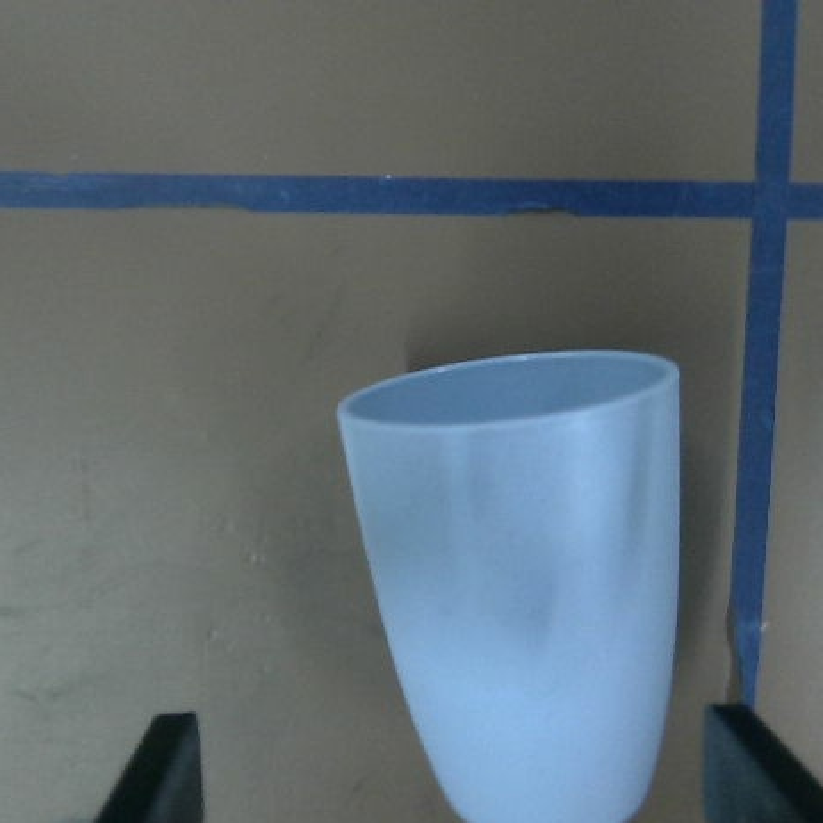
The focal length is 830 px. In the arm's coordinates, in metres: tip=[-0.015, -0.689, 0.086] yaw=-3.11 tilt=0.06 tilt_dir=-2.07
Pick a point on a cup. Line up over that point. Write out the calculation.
Cup: at (524, 606)
Where the gripper would land: (436, 685)
Offset right in the picture ~ 0.018 m
Offset up in the picture ~ 0.020 m
Picture right, in the arm's axes = (cos(yaw), sin(yaw)) = (cos(-3.11), sin(-3.11)) = (-1.000, -0.032)
Picture up, in the arm's axes = (-sin(yaw), cos(yaw)) = (0.032, -1.000)
Move = offset right * picture right + offset up * picture up = 0.018 * (-1.000, -0.032) + 0.020 * (0.032, -1.000) = (-0.017, -0.021) m
New position = tip + move = (-0.015, -0.689) + (-0.017, -0.021) = (-0.032, -0.710) m
Distance to move = sqrt((-0.017)**2 + (-0.021)**2) = 0.027 m
Already lined up (within 0.02 m)? 0.027 >= 0.02, so no
